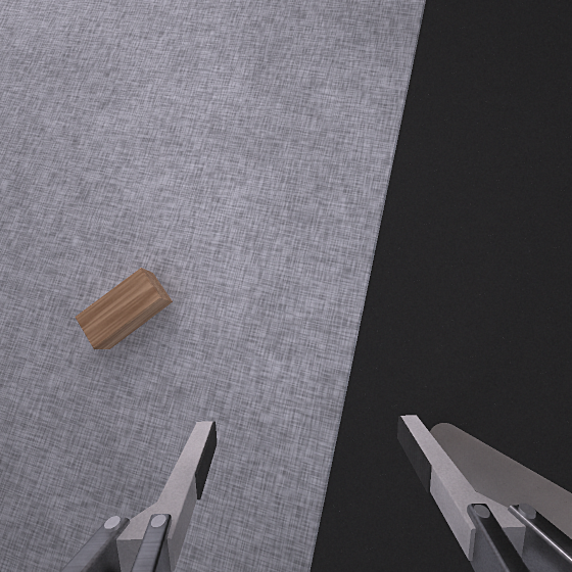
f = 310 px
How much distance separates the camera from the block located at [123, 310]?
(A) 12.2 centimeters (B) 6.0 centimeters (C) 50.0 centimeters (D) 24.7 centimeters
D
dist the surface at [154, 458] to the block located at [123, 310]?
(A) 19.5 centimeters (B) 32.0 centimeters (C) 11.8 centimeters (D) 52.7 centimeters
C
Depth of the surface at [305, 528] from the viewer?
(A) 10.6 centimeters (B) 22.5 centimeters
B
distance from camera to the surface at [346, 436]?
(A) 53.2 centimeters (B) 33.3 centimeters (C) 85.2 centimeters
C
